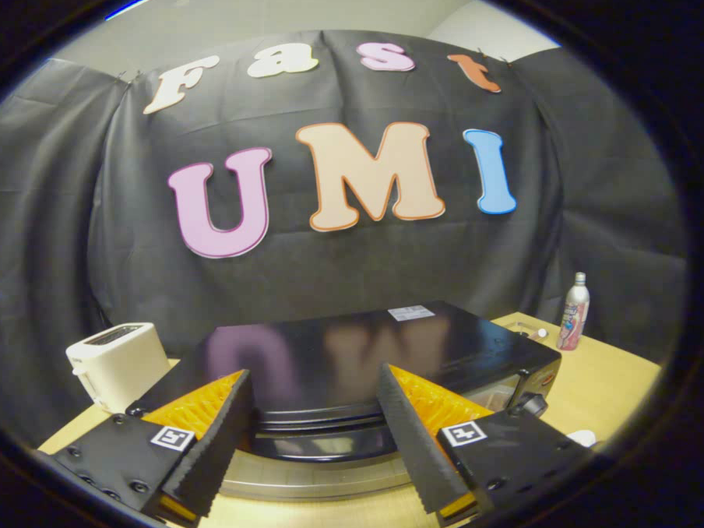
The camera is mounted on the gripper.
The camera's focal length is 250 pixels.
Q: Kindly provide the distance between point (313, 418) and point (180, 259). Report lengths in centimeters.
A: Close to 63.1 centimeters.
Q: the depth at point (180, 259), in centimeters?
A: I'd estimate 56.7 centimeters.
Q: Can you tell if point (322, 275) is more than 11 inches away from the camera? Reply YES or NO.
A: YES.
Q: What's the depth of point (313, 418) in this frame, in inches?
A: Estimated at 4.9 inches.
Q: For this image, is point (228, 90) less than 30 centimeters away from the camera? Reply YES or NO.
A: NO.
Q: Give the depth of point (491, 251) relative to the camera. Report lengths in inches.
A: Maybe 27.3 inches.
